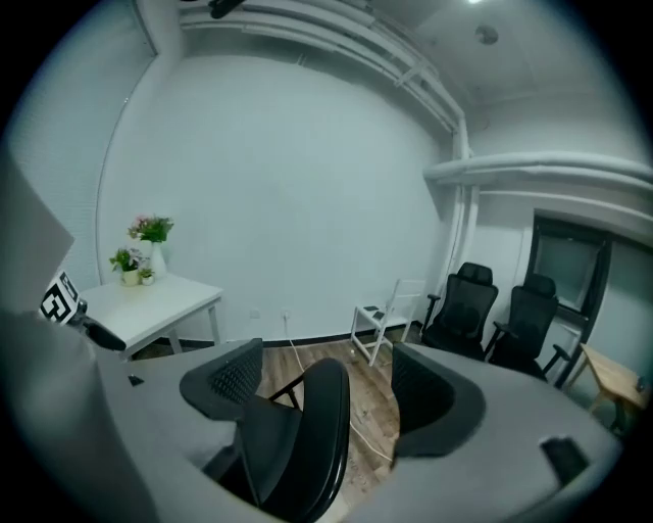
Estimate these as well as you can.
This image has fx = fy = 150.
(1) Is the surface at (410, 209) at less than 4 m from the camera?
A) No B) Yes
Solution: B
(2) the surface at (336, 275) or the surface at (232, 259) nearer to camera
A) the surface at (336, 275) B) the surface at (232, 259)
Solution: B
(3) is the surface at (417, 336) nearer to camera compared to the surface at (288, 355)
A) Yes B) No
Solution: B
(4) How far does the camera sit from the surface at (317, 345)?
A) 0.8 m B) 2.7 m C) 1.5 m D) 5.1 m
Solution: C
